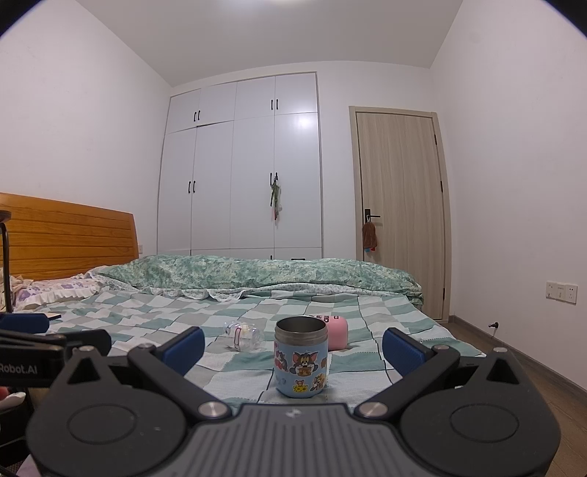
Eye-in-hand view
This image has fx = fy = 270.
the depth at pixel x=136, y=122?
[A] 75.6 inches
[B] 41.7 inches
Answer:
A
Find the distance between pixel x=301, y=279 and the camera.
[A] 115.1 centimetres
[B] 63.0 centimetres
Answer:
A
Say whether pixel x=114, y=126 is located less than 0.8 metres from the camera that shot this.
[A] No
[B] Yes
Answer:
A
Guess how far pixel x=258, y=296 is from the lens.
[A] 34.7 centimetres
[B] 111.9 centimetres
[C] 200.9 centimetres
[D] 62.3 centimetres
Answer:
B
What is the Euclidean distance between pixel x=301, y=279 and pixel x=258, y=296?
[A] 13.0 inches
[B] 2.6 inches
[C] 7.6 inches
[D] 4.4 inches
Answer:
C
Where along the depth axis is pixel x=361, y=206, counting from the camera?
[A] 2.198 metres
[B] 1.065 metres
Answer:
A
